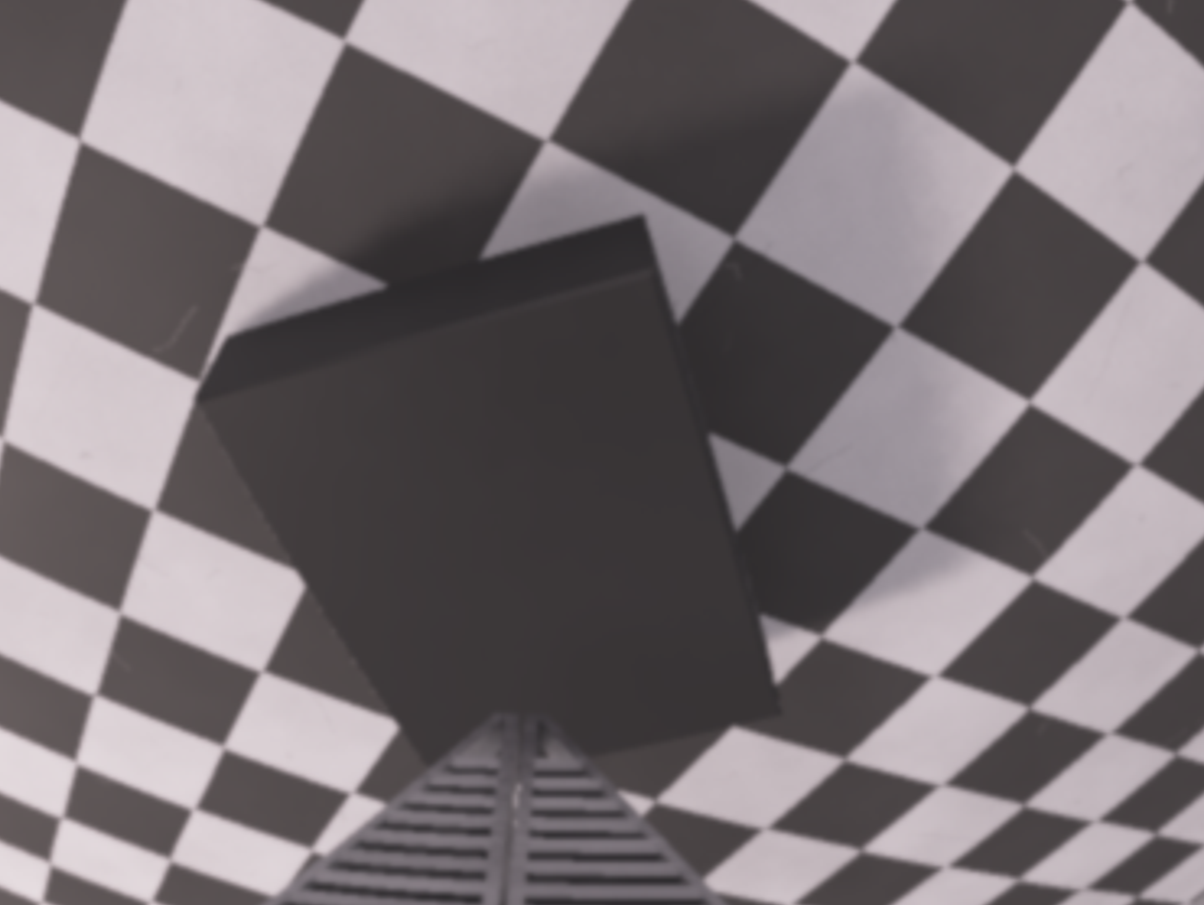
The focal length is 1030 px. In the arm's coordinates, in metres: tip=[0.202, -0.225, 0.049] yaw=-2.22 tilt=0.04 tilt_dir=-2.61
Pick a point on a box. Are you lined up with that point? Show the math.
Box: at (506, 496)
Spot straight below the gripper: (527, 556)
Gap right in the picture ≈ -0.003 m
Gap up in the picture ≈ 0.014 m
Picture right, in the arm's axes = (cos(yaw), sin(yaw)) = (cos(-2.22), sin(-2.22)) = (-0.605, -0.797)
Picture up, in the arm's axes = (-sin(yaw), cos(yaw)) = (0.797, -0.605)
Move = gap right × picture right + gap up × picture up = -0.003 × (-0.605, -0.797) + 0.014 × (0.797, -0.605) = (0.013, -0.006) m
New position = tip + move = (0.202, -0.225) + (0.013, -0.006) = (0.215, -0.231) m
Distance to move = √(0.013² + (-0.006)²) = 0.014 m
Lined up (within 0.02 m)? 0.014 < 0.02, so yes
